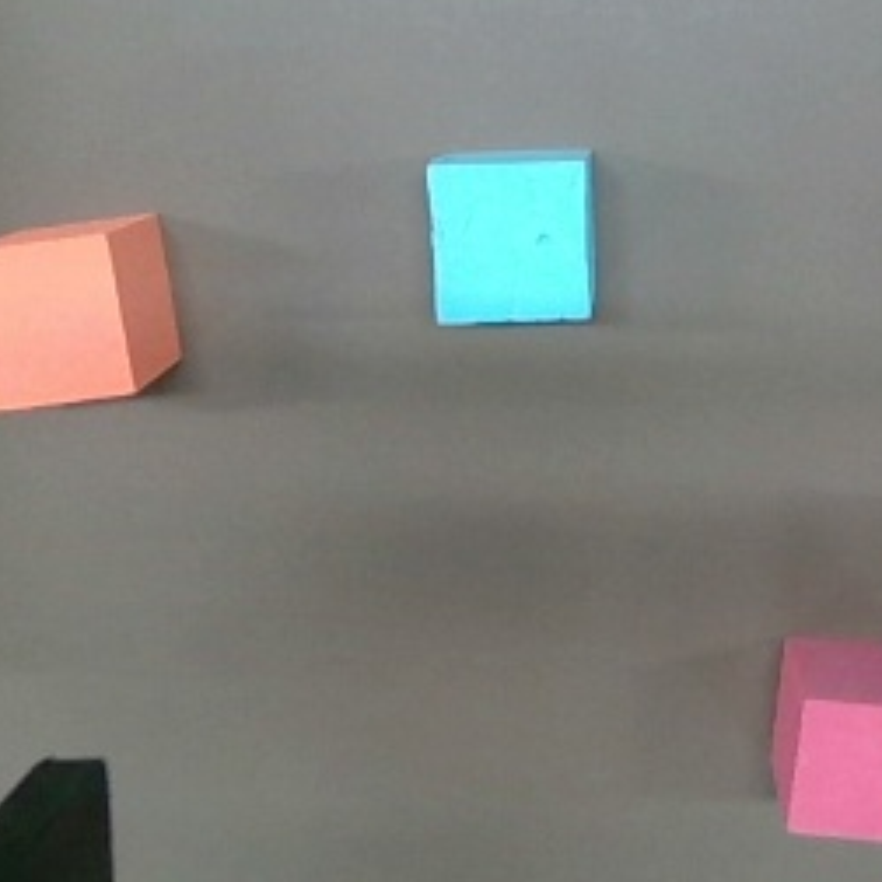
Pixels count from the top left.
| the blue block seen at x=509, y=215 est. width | 5.9 centimetres |
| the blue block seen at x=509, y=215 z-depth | 49.6 centimetres |
